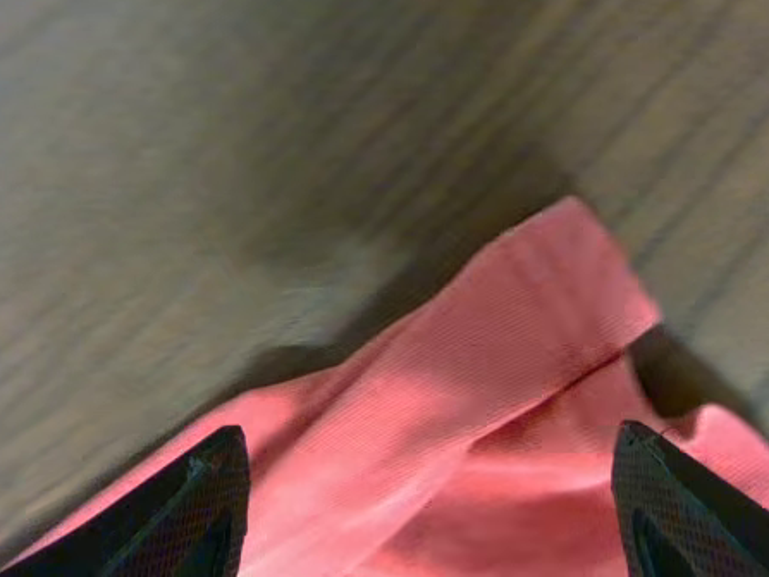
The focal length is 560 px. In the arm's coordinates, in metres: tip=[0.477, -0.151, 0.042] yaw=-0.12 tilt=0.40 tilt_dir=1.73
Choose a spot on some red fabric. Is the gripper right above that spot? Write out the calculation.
Red fabric: at (487, 505)
Where the gripper would land: (443, 411)
Offset right in the image ≈ 0.009 m
Offset up in the image ≈ -0.028 m
Image right, in the arm's axes = (cos(yaw), sin(yaw)) = (cos(-0.12), sin(-0.12)) = (0.993, -0.120)
Image up, in the arm's axes = (-sin(yaw), cos(yaw)) = (0.120, 0.993)
Move = offset right · image right + offset up · image up = 0.009 · (0.993, -0.120) + (-0.028) · (0.120, 0.993) = (0.006, -0.029) m
Target = tip + move = (0.477, -0.151) + (0.006, -0.029) = (0.483, -0.180) m
Distance to move = √(0.006² + (-0.029)²) = 0.030 m
Lined up (within 0.02 m)? 0.030 ≥ 0.02, so no
